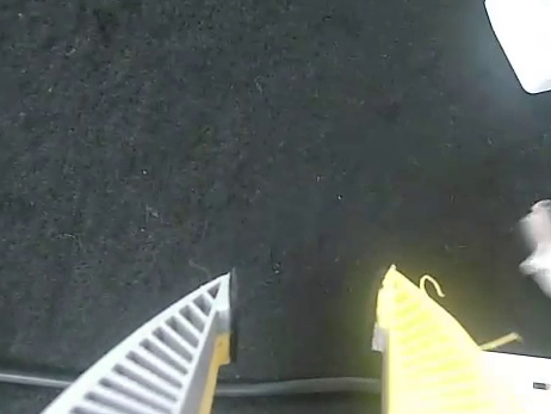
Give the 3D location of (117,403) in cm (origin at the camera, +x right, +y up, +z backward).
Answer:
(-2.5, -3.1, -8.7)

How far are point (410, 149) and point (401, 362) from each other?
127 mm

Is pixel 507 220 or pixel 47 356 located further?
pixel 507 220

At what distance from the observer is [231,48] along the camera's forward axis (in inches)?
8.29

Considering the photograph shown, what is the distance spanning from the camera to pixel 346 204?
7.72 inches

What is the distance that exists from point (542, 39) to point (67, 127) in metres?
0.180

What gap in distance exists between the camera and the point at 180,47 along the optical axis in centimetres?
20.8

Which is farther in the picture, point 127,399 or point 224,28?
point 224,28

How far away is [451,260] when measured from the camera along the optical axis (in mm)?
194

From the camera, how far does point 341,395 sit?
6.91 inches

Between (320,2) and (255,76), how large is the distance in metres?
0.045

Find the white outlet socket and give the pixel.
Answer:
(537,401)

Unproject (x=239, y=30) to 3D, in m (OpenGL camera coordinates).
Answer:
(-0.014, 0.069, -0.214)

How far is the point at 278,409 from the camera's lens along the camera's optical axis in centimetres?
17.2

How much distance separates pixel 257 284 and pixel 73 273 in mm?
59

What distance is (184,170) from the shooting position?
19.2 cm

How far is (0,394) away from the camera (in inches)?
6.39

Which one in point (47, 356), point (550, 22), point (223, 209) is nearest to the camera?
point (47, 356)
